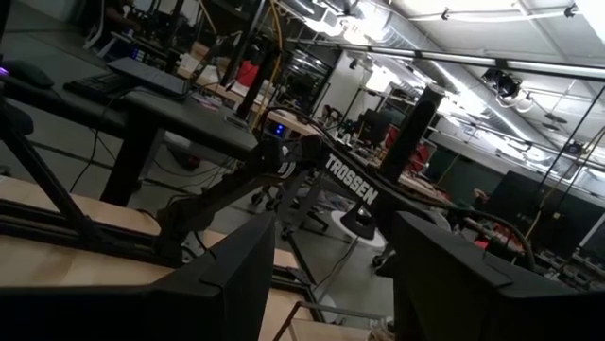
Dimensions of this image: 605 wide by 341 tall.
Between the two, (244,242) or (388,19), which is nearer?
(244,242)

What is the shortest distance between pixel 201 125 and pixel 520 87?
536.8 cm

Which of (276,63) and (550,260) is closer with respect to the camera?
(276,63)

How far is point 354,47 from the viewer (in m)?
5.235

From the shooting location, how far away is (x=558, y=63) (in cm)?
242.7

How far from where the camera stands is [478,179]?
5.378 metres

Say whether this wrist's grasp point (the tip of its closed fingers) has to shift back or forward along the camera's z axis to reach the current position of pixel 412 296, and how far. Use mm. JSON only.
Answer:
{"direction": "back", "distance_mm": 18}

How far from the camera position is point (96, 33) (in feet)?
12.206

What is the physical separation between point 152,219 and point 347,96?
5.206 metres

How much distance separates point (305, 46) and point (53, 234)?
18.061 feet

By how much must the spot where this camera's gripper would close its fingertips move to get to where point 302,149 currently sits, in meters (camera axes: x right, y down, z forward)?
(-0.016, -0.054, 0.359)

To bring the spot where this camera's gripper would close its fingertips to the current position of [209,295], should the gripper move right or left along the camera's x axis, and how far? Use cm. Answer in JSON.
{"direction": "left", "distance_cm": 2.7}

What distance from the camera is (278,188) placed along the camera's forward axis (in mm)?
3158

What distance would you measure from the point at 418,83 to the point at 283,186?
145.09 inches

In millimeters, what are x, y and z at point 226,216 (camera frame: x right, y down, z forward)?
(-694, 385, 2705)

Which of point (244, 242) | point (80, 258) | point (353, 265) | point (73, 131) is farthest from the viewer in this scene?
point (353, 265)

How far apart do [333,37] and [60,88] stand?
5.132 m

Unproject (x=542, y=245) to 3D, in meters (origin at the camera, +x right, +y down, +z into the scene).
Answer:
(1.710, 0.528, 2.201)

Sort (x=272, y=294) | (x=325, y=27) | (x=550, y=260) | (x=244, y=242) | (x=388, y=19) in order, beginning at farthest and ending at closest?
1. (x=325, y=27)
2. (x=388, y=19)
3. (x=550, y=260)
4. (x=272, y=294)
5. (x=244, y=242)

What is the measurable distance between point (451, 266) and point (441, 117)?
6.281 metres

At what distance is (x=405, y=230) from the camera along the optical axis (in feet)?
0.312

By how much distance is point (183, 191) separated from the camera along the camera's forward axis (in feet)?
8.570

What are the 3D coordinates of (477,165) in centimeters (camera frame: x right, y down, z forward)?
(306.2, -12.8, 543.6)

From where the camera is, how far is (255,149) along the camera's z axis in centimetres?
50.7

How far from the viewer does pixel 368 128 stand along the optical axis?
443.0 centimetres

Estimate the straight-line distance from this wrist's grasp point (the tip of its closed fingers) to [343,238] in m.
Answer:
3.605

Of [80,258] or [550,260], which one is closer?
[80,258]
